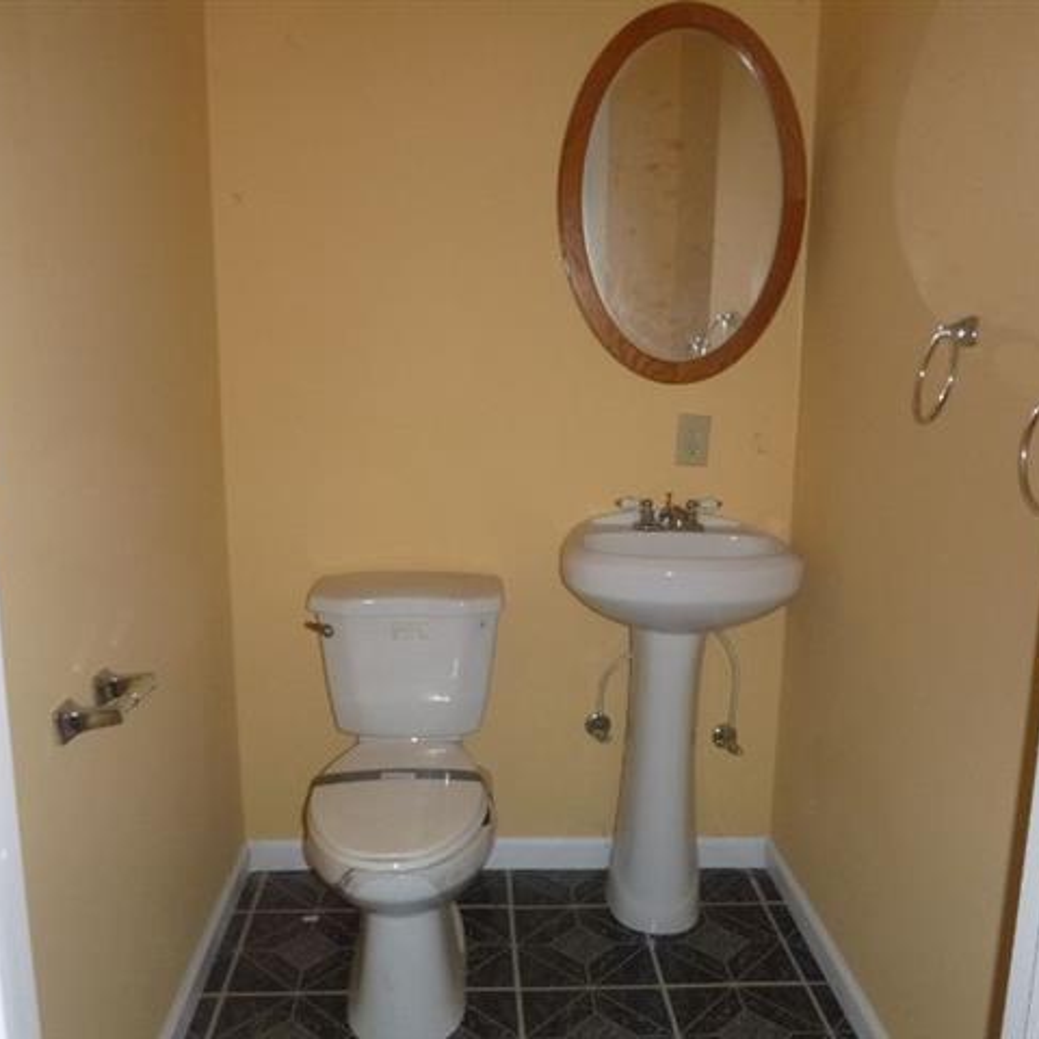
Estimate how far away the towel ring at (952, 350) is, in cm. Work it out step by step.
Endpoints: (971, 314), (918, 424)
True size ≈ 18.5 cm
Apparent size = √((971 − 918)² + (424 − 314)²) = 122 px
Focal length ≈ 1000 px
Depth = focal length × true size ÷ apparent size = 1000 × 18.5 ÷ 122 = 151.6 cm
